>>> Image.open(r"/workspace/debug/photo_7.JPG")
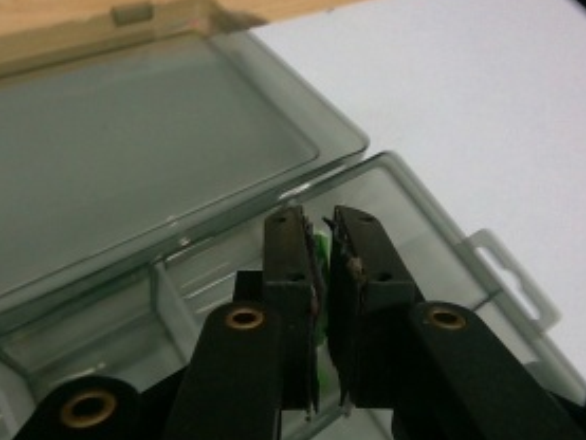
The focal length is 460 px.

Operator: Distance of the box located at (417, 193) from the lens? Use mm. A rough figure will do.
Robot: 176 mm
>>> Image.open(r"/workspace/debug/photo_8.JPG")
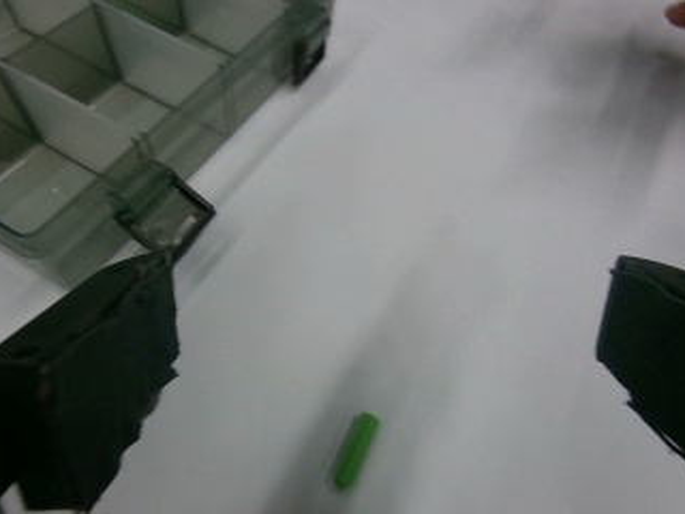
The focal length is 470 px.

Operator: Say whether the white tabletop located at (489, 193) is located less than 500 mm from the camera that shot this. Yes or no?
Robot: Yes
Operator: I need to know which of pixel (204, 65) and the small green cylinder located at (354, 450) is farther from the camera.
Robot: Pixel (204, 65)
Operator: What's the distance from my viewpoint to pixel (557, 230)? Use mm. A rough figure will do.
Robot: 222 mm
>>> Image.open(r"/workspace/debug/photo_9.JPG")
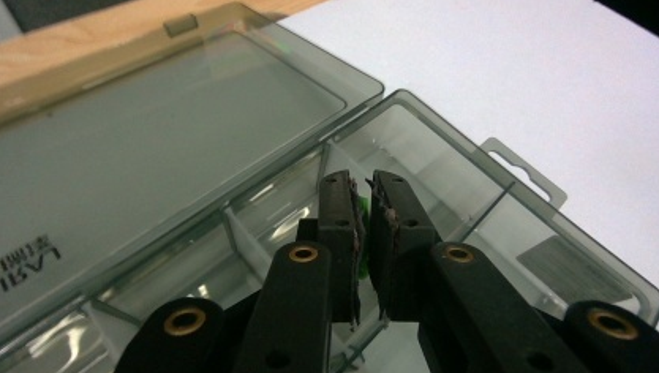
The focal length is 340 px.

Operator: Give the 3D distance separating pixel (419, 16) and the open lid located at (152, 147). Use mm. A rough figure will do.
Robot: 209 mm
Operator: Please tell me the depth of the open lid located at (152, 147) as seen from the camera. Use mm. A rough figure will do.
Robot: 168 mm
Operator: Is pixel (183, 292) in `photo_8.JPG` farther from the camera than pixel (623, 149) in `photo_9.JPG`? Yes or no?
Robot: No
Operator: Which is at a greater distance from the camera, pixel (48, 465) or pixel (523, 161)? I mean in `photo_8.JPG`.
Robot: Pixel (523, 161)
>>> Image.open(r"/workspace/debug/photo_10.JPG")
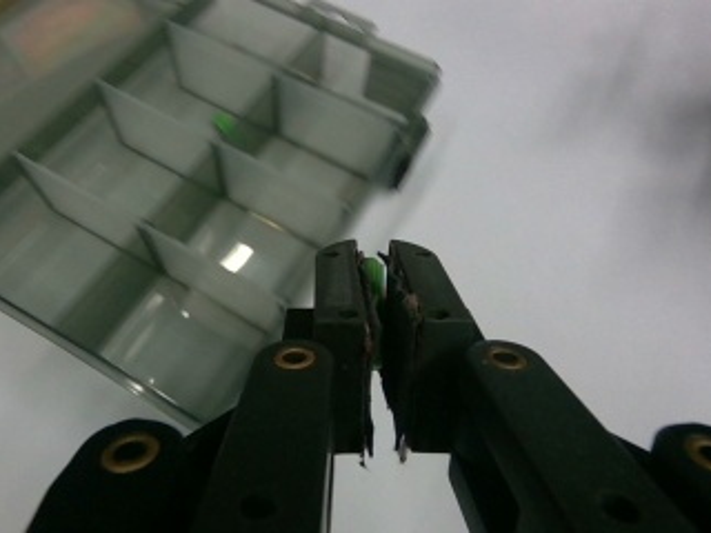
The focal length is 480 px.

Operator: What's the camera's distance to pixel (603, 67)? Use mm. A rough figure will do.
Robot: 318 mm
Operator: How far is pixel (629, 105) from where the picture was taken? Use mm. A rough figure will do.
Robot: 306 mm
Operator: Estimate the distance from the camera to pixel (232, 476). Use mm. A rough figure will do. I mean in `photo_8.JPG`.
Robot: 151 mm
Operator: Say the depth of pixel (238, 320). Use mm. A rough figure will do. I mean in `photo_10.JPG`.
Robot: 207 mm
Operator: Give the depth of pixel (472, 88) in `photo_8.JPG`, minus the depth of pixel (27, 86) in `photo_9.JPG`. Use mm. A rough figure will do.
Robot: 85 mm
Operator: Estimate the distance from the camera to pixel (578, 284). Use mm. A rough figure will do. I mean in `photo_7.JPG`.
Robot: 224 mm
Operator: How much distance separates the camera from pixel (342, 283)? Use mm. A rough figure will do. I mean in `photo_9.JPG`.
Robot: 76 mm
